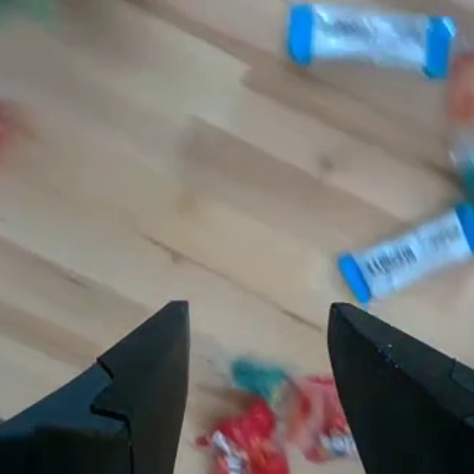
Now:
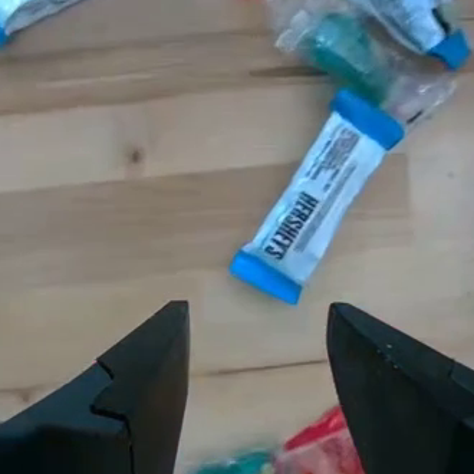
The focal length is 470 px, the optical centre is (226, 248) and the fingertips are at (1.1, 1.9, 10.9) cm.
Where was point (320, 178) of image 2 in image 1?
[423, 244]
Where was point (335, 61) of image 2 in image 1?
out of view
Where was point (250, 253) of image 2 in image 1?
[356, 261]
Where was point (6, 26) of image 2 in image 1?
[314, 54]
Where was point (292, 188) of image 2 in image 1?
[404, 240]
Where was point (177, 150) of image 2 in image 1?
[353, 177]
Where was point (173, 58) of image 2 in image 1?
[386, 124]
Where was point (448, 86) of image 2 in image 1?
out of view
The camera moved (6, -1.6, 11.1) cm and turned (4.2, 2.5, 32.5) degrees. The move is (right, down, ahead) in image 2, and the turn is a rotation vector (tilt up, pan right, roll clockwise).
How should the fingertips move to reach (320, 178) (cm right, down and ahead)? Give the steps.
In image 1: (423, 244)
Lens distortion: small
With the camera's turn undone = (423, 244) rotated by (-4.2, -2.5, -32.5) degrees = (377, 179)
Parallax in x = 377 - 320 = 57 px
Pixels from centre = 377 - 226 = 151 px
Depth = (focal length × move right - pixels from centre × move ahead) / parallax = (470 × 6 - 151 × 11.1) / 57 = (2820 - 1676.1) / 57 = 1143.9 / 57 = 20.1 cm
Right of the camera = (x - centre x) × depth / focal length = (320 - 226) × 20.1 / 470 = 4.0 cm
Down from the camera = (y - centre y) × depth / focal length = (178 - 248) × 20.1 / 470 = -3.0 cm
From the fingertips = (right, down, depth) - fingertips = (4.0, -3.0, 20.1) - (1.1, 1.9, 10.9) = (2.9, -4.9, 9.2) cm
If I closed now, would that point be between the fingertips? no
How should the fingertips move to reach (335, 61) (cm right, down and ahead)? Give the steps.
In image 1: out of view, so can't triangulate
Depth ≈ 19.4 cm
Right of the camera = (x - centre x) × depth / focal length = (335 - 226) × 19.4 / 470 = 4.5 cm
Down from the camera = (y - centre y) × depth / focal length = (61 - 248) × 19.4 / 470 = -7.7 cm
From the fingertips = (right, down, depth) - fingertips = (4.5, -7.7, 19.4) - (1.1, 1.9, 10.9) = (3.4, -9.6, 8.5) cm
If I closed now, would that point be between the fingertips? no
